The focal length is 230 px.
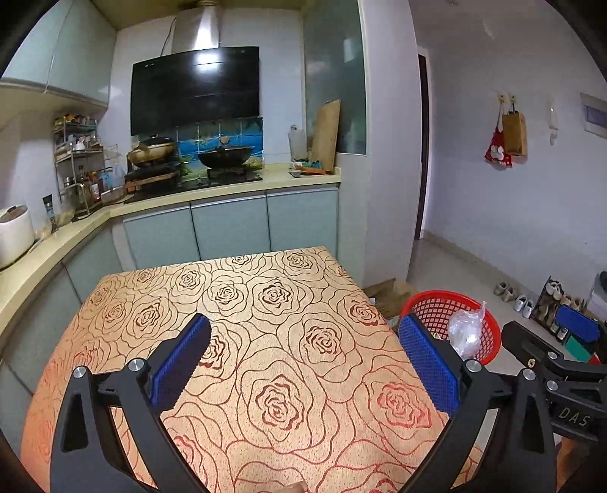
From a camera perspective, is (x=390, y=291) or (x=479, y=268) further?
(x=479, y=268)

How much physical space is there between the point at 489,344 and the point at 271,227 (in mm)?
1019

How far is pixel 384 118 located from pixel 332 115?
1.108 ft

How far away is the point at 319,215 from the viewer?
1204 millimetres

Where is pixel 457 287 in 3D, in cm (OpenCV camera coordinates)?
(118.7, 27.3, 150.2)

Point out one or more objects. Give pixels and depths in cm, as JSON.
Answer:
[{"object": "plastic bag", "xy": [466, 330], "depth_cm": 32.7}, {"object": "table", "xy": [265, 303], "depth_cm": 41.4}, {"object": "basket", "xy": [440, 307], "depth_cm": 43.0}]

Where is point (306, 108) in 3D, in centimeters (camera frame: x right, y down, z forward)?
(2.3, -100.5, 141.6)

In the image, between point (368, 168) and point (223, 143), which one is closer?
point (368, 168)

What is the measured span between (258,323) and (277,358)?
0.082 metres

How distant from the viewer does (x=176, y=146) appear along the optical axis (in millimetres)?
1087

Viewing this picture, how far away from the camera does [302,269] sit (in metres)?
0.523

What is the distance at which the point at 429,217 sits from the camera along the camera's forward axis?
2.235 meters

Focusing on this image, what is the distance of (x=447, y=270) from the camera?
5.671ft

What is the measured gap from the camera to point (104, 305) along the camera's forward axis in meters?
0.376

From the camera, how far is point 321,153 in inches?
46.91

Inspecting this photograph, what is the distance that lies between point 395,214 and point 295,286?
30.26 inches

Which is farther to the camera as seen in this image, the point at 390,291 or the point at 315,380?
the point at 390,291

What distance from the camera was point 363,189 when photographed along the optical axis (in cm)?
98.6
